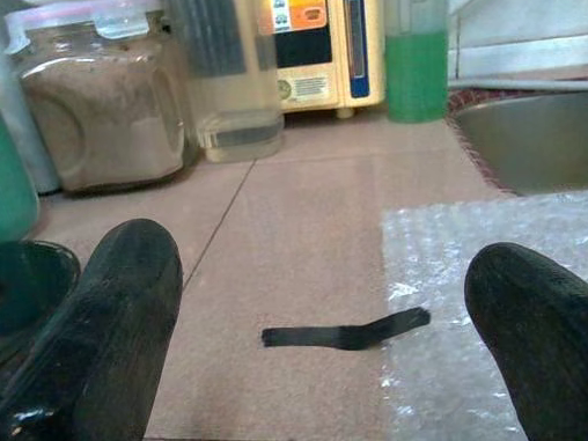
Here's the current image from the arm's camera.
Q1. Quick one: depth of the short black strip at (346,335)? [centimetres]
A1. Approximately 21.1 cm.

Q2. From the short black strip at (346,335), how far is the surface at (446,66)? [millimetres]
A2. 360 mm or so.

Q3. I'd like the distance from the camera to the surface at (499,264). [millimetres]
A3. Around 95 mm.

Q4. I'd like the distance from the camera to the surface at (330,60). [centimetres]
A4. I'd say 47.2 cm.

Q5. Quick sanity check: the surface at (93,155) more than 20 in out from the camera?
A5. No.

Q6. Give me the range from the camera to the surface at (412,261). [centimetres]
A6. Somewhere near 22.8 cm.

